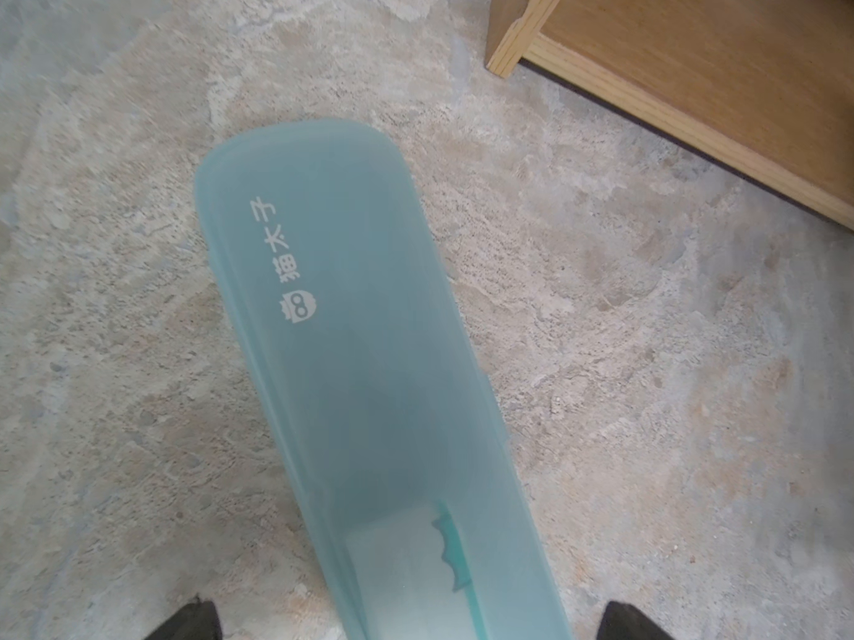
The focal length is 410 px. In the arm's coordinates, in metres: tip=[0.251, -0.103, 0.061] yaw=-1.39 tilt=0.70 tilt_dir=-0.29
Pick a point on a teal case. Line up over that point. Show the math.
Teal case: pixel (376, 397)
Spot straight below the gripper: (372, 570)
Error right in the image ≈ 0.002 m
Error up in the image ≈ 0.050 m
Image right, in the arm's axes = (cos(yaw), sin(yaw)) = (cos(-1.39), sin(-1.39)) = (0.180, -0.984)
Image up, in the arm's axes = (-sin(yaw), cos(yaw)) = (0.984, 0.180)
Move = error right * image right + error up * image up = 0.002 * (0.180, -0.984) + 0.050 * (0.984, 0.180) = (0.050, 0.007) m
New position = tip + move = (0.251, -0.103) + (0.050, 0.007) = (0.301, -0.096) m
Distance to move = sqrt(0.050^2 + 0.007^2) = 0.050 m
Lined up before the move (within 0.02 m)? 0.050 >= 0.02, so no
